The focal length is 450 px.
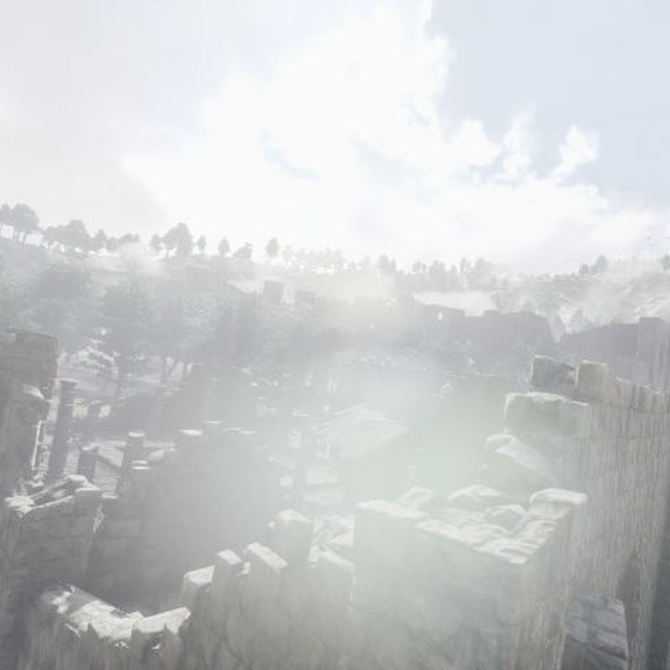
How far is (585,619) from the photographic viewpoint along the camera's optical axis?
437 centimetres

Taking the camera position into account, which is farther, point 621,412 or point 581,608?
point 621,412

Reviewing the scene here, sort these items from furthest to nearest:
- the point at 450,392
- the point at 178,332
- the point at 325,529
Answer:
the point at 178,332
the point at 450,392
the point at 325,529

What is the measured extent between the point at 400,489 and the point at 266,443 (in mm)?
11378

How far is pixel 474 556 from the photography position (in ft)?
9.23

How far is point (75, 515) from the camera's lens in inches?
395

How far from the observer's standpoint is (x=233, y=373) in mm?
35738

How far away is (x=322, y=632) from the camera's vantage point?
405 cm

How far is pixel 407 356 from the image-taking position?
1782 inches

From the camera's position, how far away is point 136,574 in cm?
1145

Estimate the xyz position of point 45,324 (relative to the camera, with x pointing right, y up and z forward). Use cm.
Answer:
(-3085, 96, 5194)

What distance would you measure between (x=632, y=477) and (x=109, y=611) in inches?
361

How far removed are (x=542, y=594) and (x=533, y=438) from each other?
1771 mm

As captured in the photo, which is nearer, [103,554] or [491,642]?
[491,642]

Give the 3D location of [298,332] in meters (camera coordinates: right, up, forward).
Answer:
(-5.16, 0.09, 69.18)

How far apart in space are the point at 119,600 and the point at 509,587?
11533mm

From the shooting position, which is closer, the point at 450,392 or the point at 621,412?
the point at 621,412

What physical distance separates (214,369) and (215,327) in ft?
71.8

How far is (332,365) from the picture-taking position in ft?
259

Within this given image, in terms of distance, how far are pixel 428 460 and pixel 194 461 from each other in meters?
11.2

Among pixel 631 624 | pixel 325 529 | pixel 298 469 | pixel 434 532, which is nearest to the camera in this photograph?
pixel 434 532

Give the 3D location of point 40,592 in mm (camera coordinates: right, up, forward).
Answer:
(-5887, -5239, 9640)

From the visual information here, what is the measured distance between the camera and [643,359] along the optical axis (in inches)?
1530
